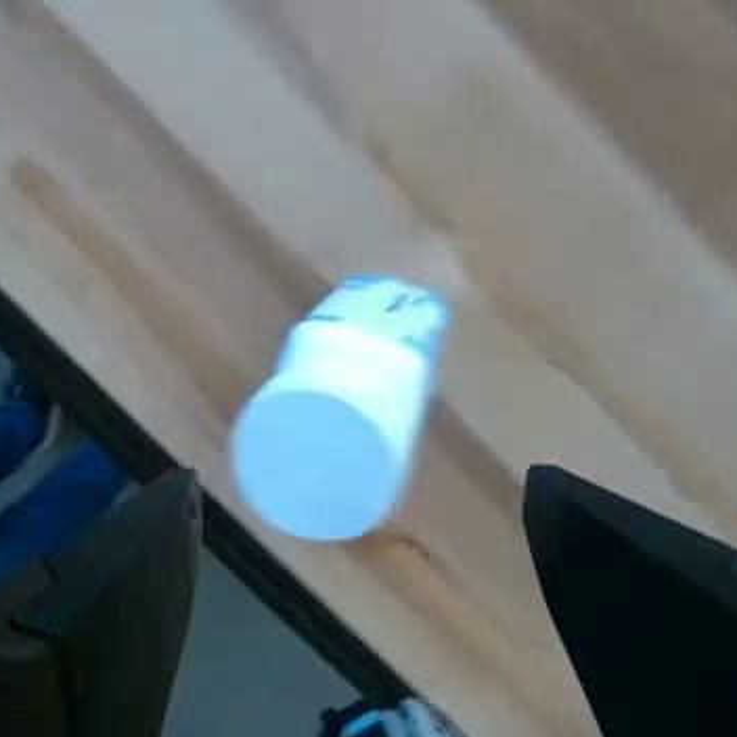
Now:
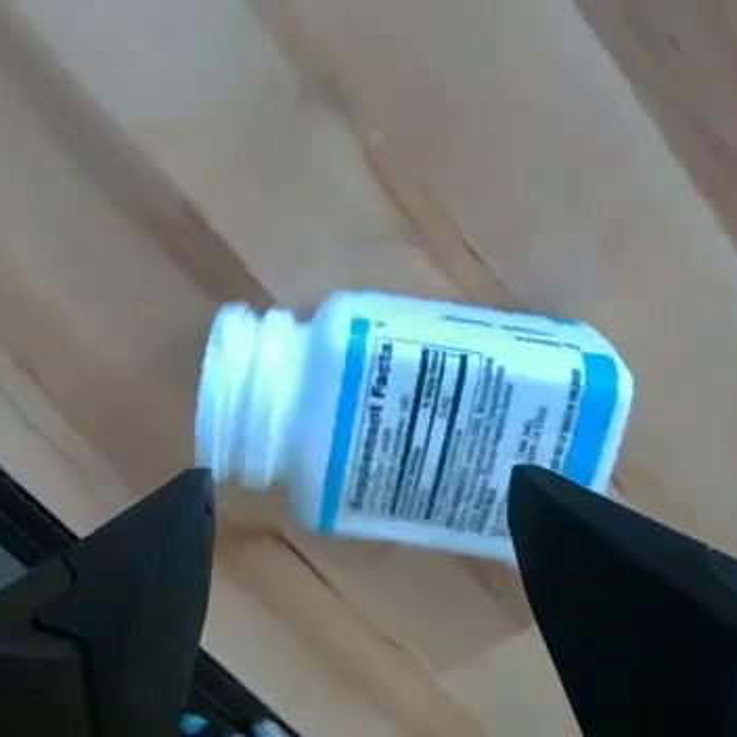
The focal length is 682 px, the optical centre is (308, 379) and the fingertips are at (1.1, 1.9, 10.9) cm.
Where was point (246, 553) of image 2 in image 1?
[386, 559]
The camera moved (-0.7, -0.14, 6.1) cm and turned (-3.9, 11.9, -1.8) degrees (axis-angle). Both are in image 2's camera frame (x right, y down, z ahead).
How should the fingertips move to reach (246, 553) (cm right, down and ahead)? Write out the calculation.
Match in image 1: (386, 559)
Lens distortion: small
Without the rotation = (386, 559) rotated by (3.9, -11.9, 1.8) degrees = (239, 510)
Disparity in y = 510 - 553 = -43 px
Pixels from centre = 510 - 379 = 131 px
Depth = (focal length × move down - pixels from centre × move ahead) / disparity = (682 × (-0.14) - 131 × 6.1) / (-43) = (-95.48 - 799.1) / (-43) = -894.58 / (-43) = 20.8 cm
Right of the camera = (x - centre x) × depth / focal length = (246 - 308) × 20.8 / 682 = -1.9 cm
Down from the camera = (y - centre y) × depth / focal length = (553 - 379) × 20.8 / 682 = 5.3 cm
From the fingertips = (right, down, depth) - fingertips = (-1.9, 5.3, 20.8) - (1.1, 1.9, 10.9) = (-3.0, 3.4, 9.9) cm
Between the fingers? no
